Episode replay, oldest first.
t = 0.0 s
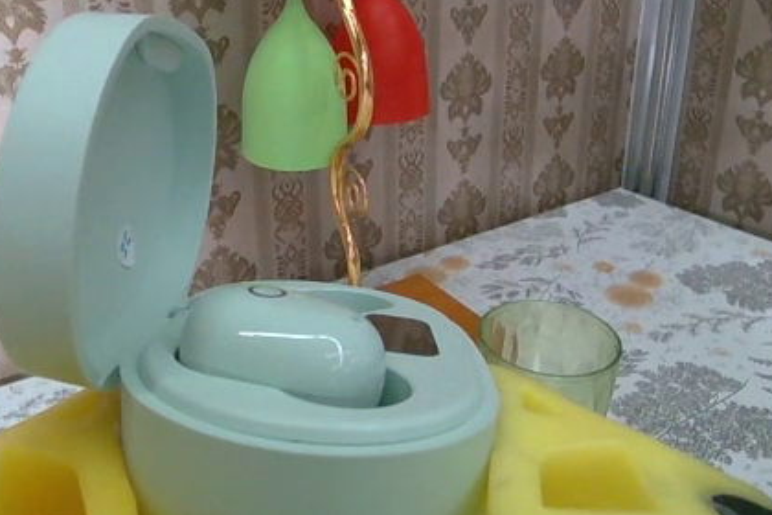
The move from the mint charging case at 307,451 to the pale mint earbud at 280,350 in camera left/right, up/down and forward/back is 0.3 centimetres to the left, 0.5 centimetres up and 1.0 centimetres forward.
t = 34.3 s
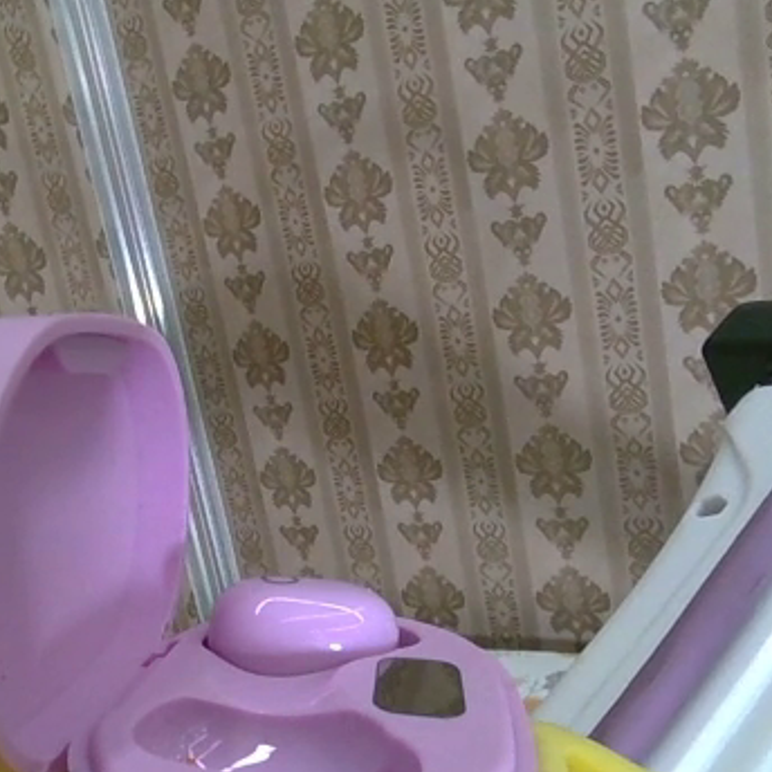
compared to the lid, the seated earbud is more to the right in this shot.
